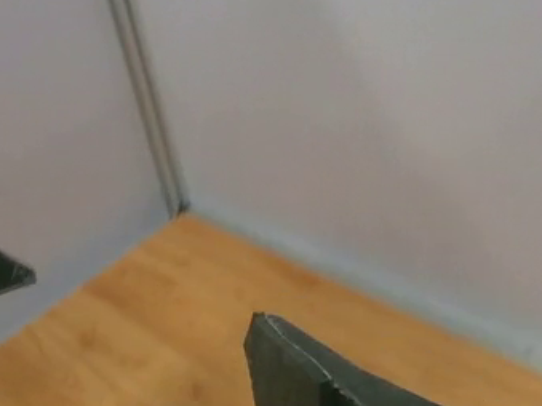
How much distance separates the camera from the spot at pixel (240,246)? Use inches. 39.5 inches.
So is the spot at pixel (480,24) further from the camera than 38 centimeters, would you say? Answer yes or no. Yes.
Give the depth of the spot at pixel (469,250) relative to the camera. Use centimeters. 81.2 centimeters.
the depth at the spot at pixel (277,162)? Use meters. 0.954 meters.
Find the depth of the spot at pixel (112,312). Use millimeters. 923 millimeters.
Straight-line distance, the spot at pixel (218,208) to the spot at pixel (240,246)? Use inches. 4.5 inches.
